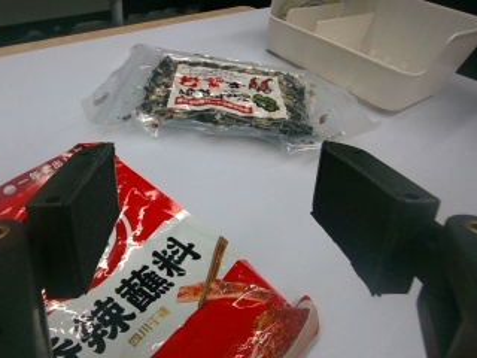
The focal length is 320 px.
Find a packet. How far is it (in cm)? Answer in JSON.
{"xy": [204, 93], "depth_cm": 33.6}
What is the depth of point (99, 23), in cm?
213.2
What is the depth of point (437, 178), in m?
0.301
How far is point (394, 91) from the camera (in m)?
0.353
